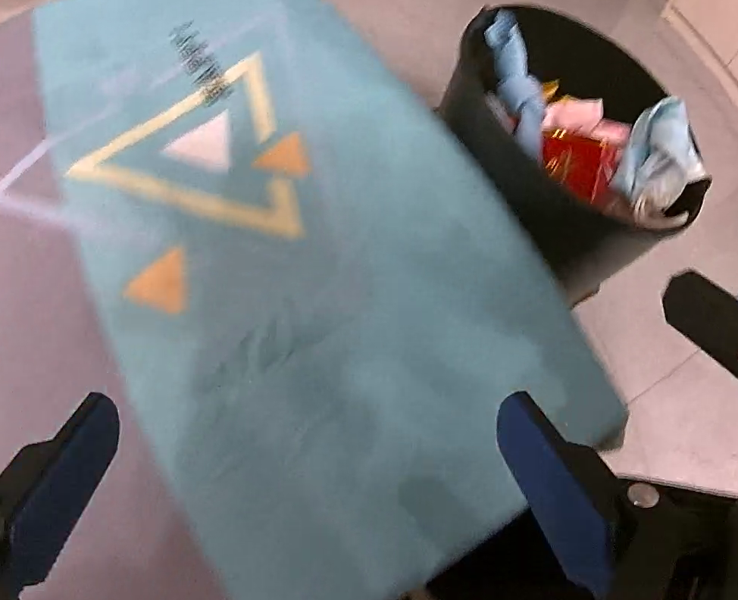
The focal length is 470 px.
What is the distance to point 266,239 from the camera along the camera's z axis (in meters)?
0.21

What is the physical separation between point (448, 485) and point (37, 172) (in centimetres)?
25.8

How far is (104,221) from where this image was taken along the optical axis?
0.20 meters

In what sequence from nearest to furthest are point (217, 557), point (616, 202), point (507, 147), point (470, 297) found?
point (217, 557) → point (470, 297) → point (507, 147) → point (616, 202)

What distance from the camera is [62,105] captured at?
0.710 feet

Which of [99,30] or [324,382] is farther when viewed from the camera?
[99,30]

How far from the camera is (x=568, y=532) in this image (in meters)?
0.08

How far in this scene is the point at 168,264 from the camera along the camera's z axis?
0.646ft

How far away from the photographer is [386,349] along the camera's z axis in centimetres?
20.6

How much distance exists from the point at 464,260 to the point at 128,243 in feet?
0.54

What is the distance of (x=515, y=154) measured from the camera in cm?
25.5

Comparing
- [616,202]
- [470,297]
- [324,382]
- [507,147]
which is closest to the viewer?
[324,382]

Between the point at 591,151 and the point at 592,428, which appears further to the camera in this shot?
the point at 591,151

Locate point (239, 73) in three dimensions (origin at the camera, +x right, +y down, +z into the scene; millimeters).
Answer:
(-75, -136, 249)

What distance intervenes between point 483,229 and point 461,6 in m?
0.92

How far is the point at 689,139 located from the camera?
0.27 meters

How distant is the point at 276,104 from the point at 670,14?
183.4 cm

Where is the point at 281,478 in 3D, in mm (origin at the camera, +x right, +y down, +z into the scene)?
(-33, 72, 175)

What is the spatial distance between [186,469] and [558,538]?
0.14 meters

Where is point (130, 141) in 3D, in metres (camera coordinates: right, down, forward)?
(-0.126, -0.085, 0.216)

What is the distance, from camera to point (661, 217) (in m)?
0.28

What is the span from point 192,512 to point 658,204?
0.33 metres

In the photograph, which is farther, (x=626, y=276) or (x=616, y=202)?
(x=626, y=276)
